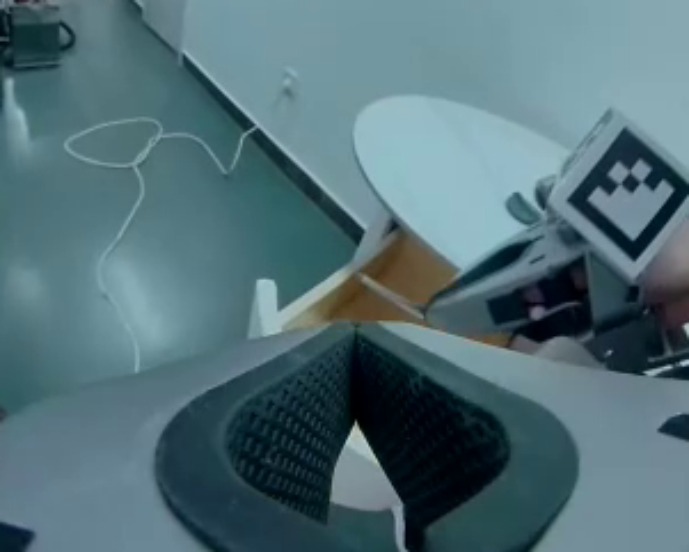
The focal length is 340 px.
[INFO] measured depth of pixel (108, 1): 242.6 cm
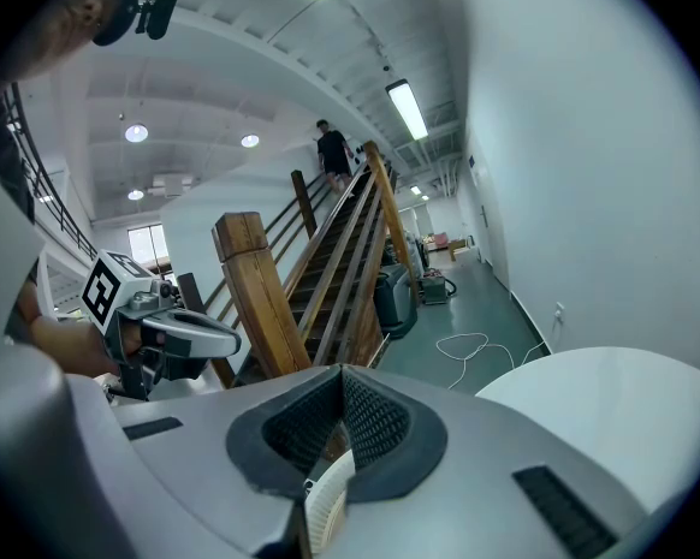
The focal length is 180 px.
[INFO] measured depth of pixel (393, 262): 245.8 cm
